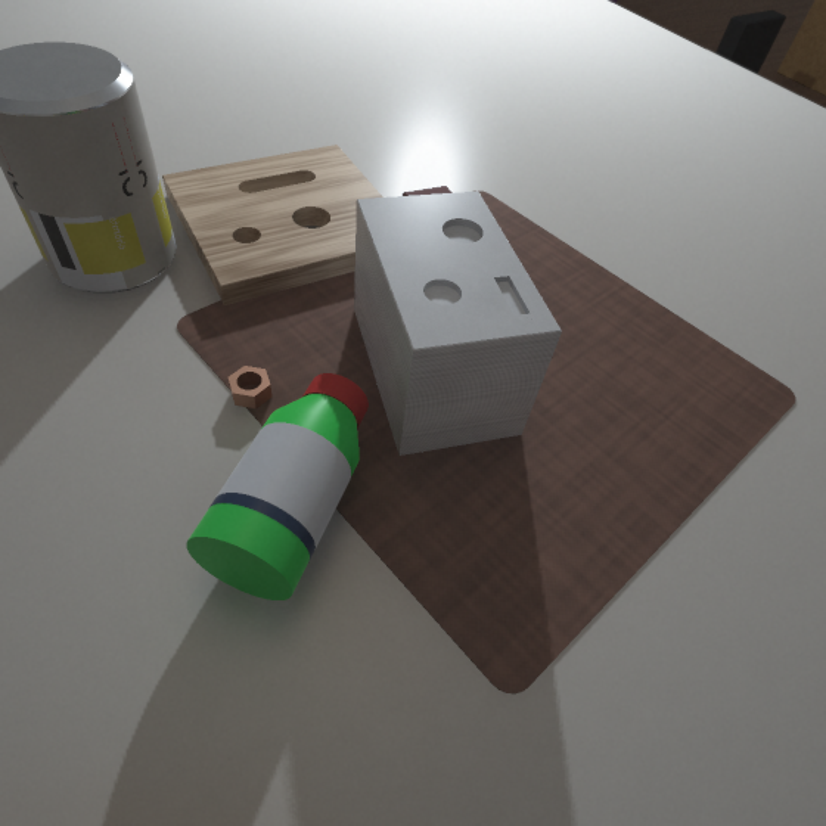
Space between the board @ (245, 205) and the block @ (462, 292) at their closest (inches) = 1.3
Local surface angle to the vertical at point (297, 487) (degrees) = 62
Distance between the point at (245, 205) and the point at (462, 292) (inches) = 8.0
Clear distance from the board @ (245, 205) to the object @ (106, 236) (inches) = 0.4
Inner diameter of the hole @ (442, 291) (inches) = 0.7
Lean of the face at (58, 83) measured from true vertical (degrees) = 90
